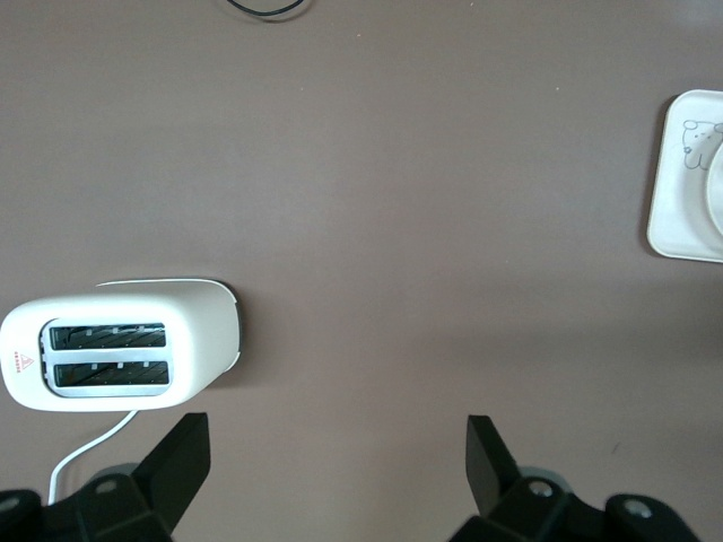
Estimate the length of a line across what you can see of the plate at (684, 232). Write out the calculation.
Actual span ≈ 22.1 cm
Edge pixels: (685, 93), (685, 258)
Apparent span = 258 - 93 = 165 px
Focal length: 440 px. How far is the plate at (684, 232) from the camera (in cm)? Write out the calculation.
Depth = focal length · actual span / apparent span = 440 · 22.1 / 165 = 58.9 cm
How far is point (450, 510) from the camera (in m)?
0.639
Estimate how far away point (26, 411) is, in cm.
64.1
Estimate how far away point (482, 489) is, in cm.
12.9
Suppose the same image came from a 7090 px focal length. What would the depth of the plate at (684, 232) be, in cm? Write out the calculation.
Depth = focal length · actual span / apparent span = 7090 · 22.1 / 165 = 949.6 cm
